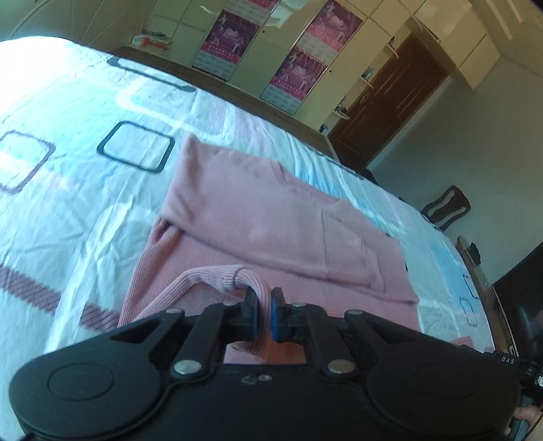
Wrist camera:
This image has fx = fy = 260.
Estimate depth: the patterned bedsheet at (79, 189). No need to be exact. about 24 cm
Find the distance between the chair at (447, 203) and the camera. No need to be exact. about 232 cm
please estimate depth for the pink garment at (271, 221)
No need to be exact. about 38 cm
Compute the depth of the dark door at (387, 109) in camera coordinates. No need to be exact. about 298 cm
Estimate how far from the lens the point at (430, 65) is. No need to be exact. about 247 cm
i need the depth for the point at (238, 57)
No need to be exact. about 209 cm
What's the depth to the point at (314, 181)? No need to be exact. about 57 cm
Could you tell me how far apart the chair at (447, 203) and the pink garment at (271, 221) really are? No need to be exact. about 270 cm
